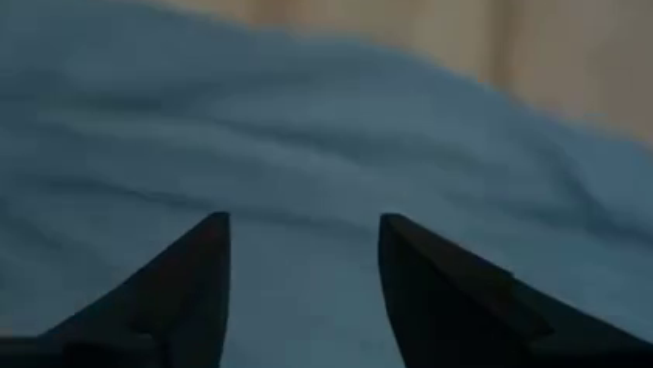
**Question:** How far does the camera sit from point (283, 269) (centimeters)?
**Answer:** Roughly 24.4cm from the viewpoint.

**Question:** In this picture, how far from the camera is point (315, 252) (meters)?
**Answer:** 0.249m from the camera.

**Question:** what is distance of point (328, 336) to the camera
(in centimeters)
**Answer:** 24.0cm or so.

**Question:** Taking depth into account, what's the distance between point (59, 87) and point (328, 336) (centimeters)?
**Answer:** That's roughly 17.6cm.

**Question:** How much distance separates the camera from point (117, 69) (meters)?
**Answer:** About 0.239m from the camera.

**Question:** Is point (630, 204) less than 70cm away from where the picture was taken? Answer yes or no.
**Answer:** yes

